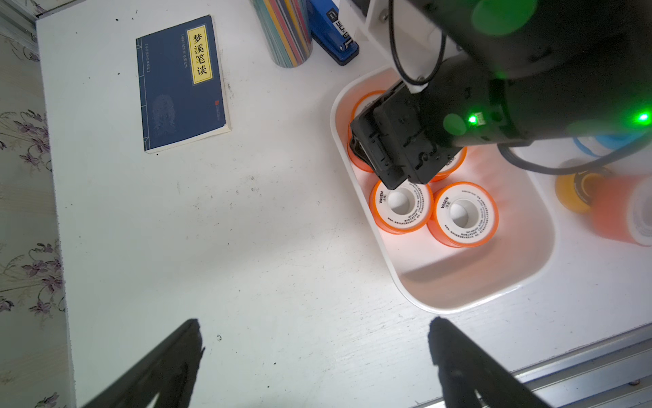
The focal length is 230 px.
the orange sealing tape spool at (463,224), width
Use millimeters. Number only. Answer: 70
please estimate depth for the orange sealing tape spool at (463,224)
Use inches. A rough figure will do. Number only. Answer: 11
